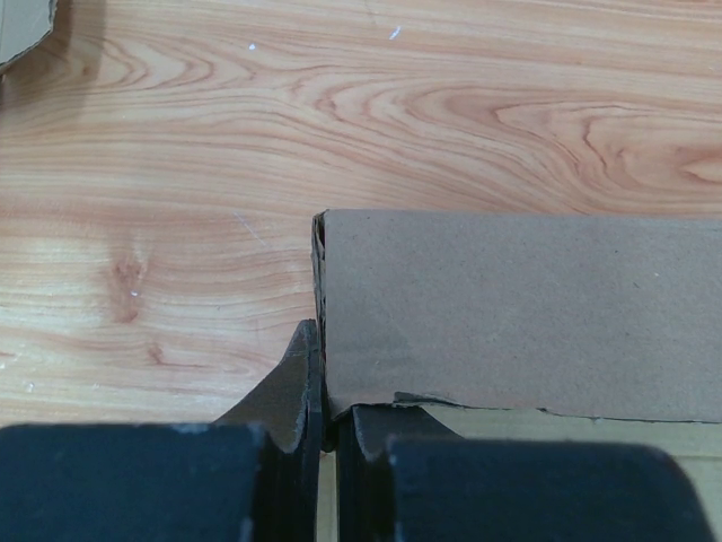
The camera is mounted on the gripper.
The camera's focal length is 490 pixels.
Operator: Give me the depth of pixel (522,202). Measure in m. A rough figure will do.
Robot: about 0.21 m
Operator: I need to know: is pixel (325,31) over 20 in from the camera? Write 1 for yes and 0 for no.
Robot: 0
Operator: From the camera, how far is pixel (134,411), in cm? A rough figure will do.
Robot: about 19 cm
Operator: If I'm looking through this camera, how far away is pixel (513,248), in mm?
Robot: about 111 mm
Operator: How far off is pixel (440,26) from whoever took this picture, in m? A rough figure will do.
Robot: about 0.22 m
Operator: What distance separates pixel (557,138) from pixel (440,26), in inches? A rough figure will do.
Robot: about 3 in
